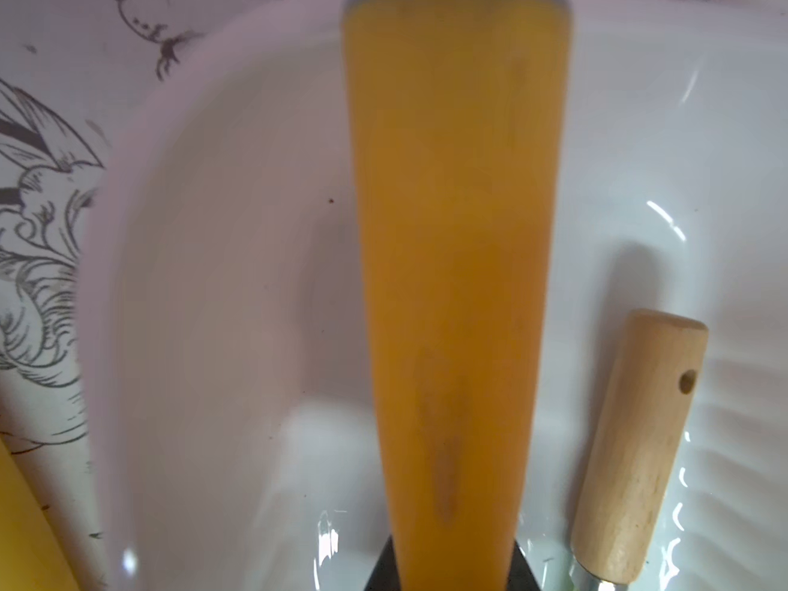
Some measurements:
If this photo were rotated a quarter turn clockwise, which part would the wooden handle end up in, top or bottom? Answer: Bottom
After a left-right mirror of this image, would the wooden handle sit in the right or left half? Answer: Left
